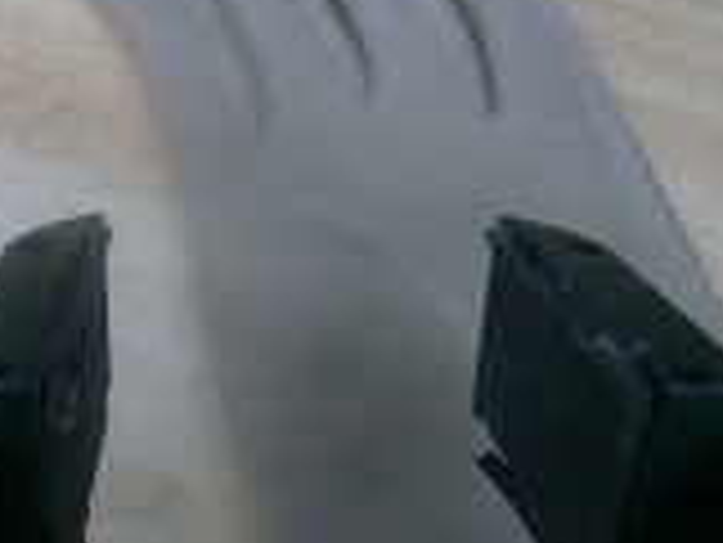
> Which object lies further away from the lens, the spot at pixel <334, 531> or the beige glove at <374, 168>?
The beige glove at <374, 168>.
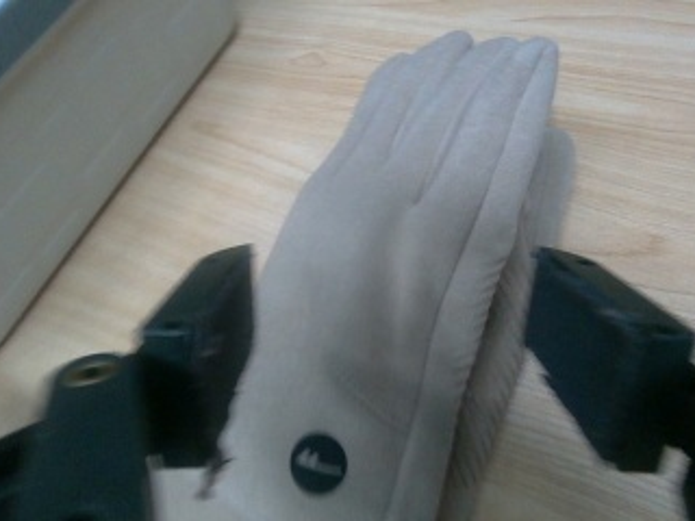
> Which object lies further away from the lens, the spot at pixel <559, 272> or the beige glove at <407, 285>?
The beige glove at <407, 285>.
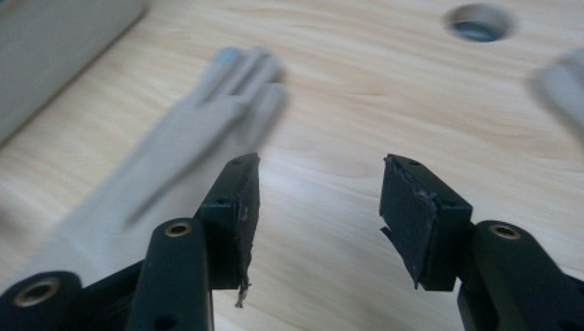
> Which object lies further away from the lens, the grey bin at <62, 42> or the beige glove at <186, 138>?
The grey bin.
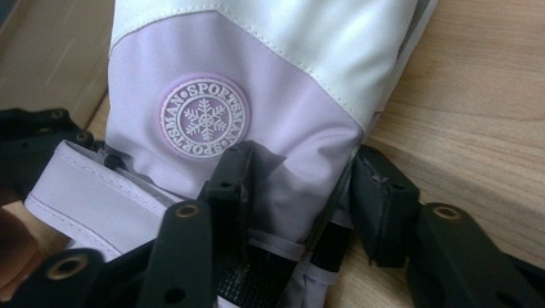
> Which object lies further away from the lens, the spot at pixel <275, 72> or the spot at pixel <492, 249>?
The spot at pixel <275, 72>.
